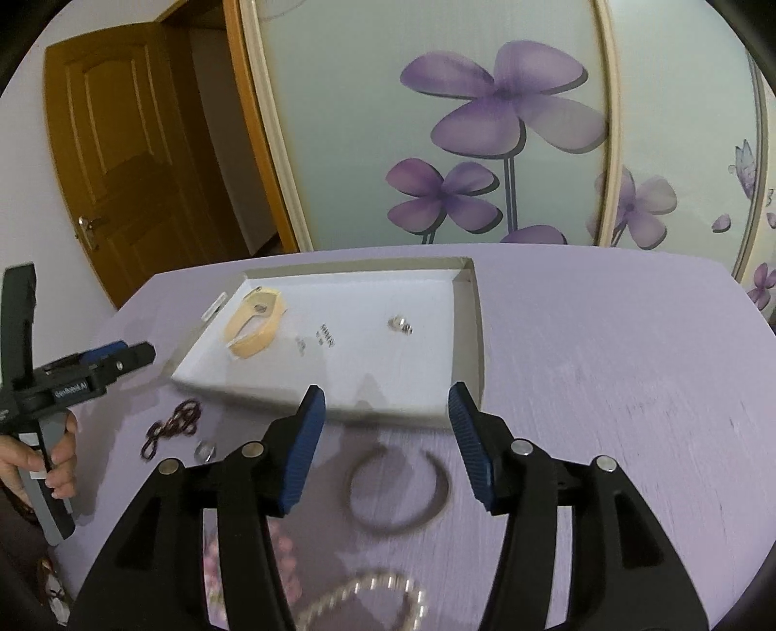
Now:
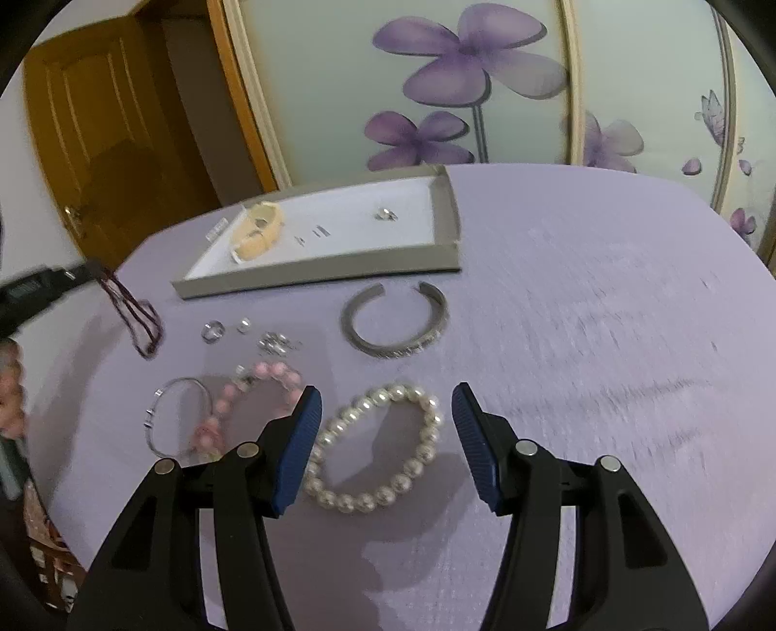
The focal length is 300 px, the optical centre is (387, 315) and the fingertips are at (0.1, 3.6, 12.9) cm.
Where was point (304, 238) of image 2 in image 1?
[305, 342]
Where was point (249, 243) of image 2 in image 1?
[244, 342]
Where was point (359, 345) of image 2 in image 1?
[355, 520]
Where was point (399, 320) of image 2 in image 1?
[402, 493]
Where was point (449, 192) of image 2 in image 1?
[475, 299]
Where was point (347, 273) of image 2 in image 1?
[348, 417]
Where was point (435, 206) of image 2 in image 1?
[457, 317]
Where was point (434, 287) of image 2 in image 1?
[445, 460]
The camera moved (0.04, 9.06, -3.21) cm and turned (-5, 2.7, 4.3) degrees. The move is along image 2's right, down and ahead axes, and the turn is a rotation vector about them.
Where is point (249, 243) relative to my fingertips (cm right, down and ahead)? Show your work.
Same point in image 1: (244, 342)
Lens distortion: too large to triangulate
Depth ≈ 28.9 cm
Right of the camera ≈ -14.8 cm
Down from the camera ≈ -7.6 cm
Offset = (right, down, depth) - fingertips = (-14.8, -7.6, 28.9) - (0.1, 3.6, 12.9) = (-14.9, -11.2, 16.0) cm
Would the fingertips close on that exact spot? no
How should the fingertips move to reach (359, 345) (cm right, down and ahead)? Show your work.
Same point in image 1: (355, 520)
Lens distortion: too large to triangulate
Depth ≈ 18.9 cm
Right of the camera = (x - centre x) × depth / focal length = (359 - 387) × 18.9 / 300 = -1.8 cm
Down from the camera = (y - centre y) × depth / focal length = (345 - 315) × 18.9 / 300 = 1.9 cm
Offset = (right, down, depth) - fingertips = (-1.8, 1.9, 18.9) - (0.1, 3.6, 12.9) = (-1.9, -1.7, 6.0) cm
Would the fingertips close on that exact spot? no
